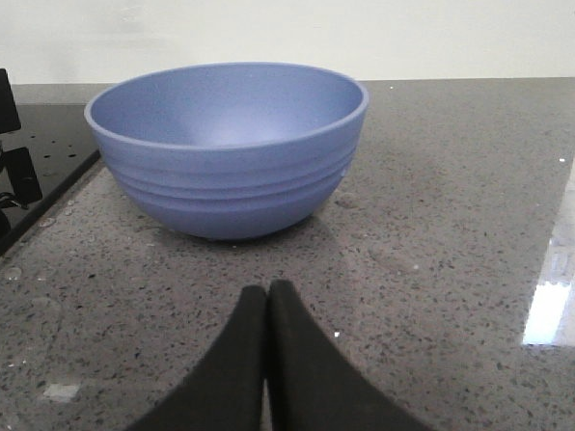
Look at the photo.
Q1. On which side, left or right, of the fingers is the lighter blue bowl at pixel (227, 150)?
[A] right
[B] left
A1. [B] left

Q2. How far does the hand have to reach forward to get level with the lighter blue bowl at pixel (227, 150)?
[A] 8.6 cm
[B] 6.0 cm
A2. [A] 8.6 cm

